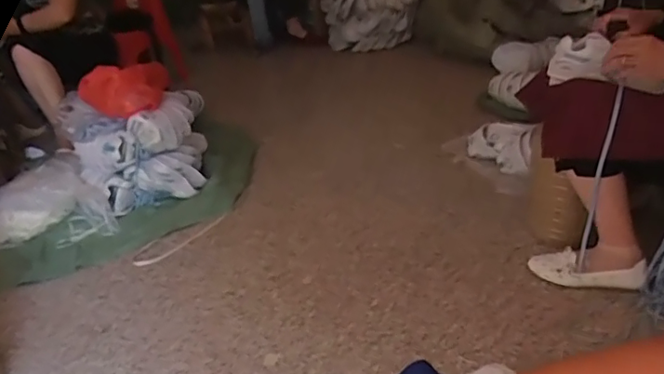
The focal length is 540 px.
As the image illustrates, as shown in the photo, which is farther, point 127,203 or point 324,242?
point 127,203

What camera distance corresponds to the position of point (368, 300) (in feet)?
4.001

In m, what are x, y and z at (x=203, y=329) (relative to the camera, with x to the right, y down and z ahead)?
(-0.286, 0.317, 1.195)

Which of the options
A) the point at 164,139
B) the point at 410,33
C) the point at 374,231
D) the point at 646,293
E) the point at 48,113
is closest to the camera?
the point at 646,293

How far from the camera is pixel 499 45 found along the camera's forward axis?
2021 millimetres

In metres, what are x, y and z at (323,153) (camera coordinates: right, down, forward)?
(-0.029, -0.113, 1.790)

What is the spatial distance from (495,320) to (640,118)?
0.483m

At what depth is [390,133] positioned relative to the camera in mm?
1793

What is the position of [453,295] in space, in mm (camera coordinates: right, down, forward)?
(267, 238, 1183)

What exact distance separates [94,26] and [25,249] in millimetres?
1106

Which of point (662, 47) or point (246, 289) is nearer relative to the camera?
point (662, 47)

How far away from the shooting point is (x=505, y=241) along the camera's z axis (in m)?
1.276

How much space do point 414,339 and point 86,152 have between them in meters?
1.136

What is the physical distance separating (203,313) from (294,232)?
0.327 m

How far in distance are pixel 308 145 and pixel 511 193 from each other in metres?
0.683

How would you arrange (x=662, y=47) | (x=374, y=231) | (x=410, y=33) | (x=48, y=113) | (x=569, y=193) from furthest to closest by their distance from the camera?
(x=410, y=33) → (x=48, y=113) → (x=374, y=231) → (x=569, y=193) → (x=662, y=47)

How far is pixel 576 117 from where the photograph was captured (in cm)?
103.9

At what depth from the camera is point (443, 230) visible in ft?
4.324

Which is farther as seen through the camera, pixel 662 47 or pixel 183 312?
pixel 183 312

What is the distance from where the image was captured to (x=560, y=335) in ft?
3.500

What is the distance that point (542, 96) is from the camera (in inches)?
41.54

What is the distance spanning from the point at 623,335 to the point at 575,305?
0.376 ft

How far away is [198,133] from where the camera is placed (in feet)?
6.043
